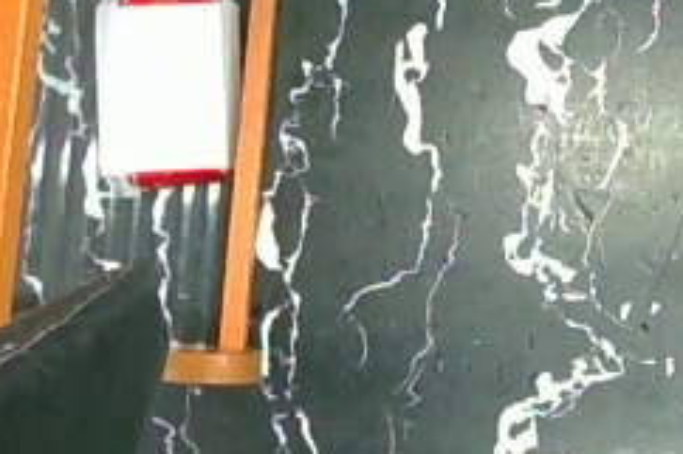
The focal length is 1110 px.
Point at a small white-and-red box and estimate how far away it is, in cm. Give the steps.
Pixel: (167, 32)
Opposite edges: (97, 83), (235, 83)
Size in pixels = 235 - 97 = 138 px
True size ≈ 5.3 cm
Depth = focal length × true size / size in pixels = 1110 × 5.3 / 138 = 42.6 cm
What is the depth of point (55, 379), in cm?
11.4
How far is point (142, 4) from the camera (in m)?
0.425
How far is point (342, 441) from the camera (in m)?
0.436
